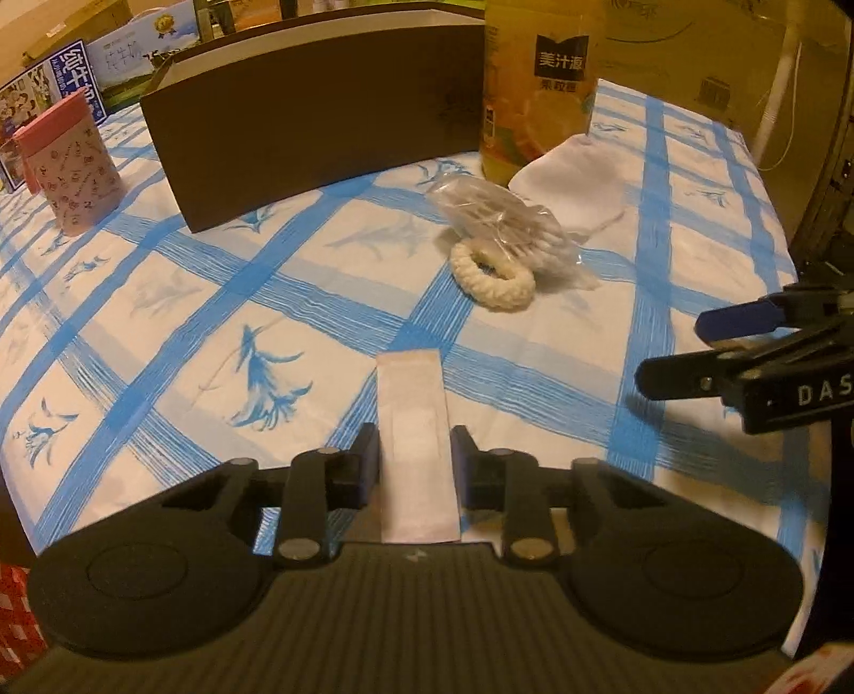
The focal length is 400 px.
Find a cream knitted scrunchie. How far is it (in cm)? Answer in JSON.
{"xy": [511, 290], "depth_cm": 20.3}
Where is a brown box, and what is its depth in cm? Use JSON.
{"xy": [259, 116], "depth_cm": 22.2}
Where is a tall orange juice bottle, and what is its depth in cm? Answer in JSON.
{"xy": [544, 47], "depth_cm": 19.0}
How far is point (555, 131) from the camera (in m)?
0.24
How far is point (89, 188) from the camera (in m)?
0.27
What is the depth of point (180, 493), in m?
0.07
